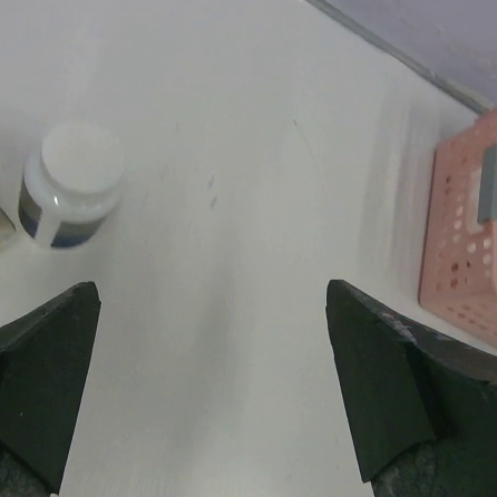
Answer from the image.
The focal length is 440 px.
Q1. How much distance separates the camera from the lid near (83, 157)?
A1. 20.3 cm

Q2. Estimate the white plastic vitamin bottle near (70, 191)'s real width, not how big it looks in the image.
A2. 4.9 cm

Q3. would the lid near (83, 157) be more than 2 cm across
A3. yes

